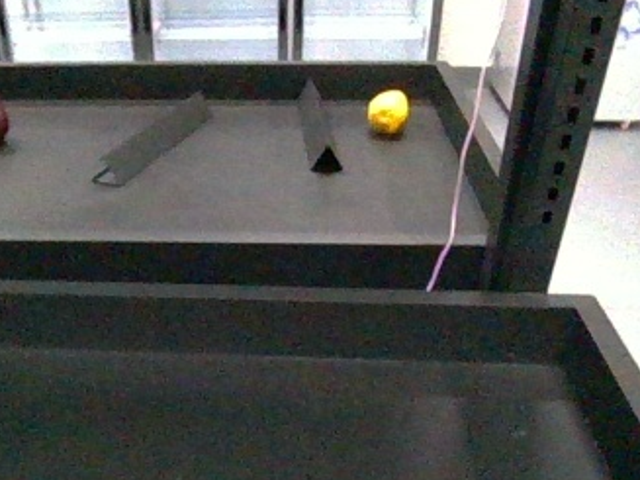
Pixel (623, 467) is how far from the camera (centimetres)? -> 66.3 cm
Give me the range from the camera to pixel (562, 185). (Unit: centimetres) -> 77.5 cm
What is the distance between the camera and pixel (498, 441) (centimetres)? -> 71.3 cm
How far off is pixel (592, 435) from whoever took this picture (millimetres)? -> 725 mm
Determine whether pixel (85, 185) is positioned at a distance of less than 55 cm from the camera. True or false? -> false
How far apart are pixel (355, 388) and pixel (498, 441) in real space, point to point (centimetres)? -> 14.5 cm
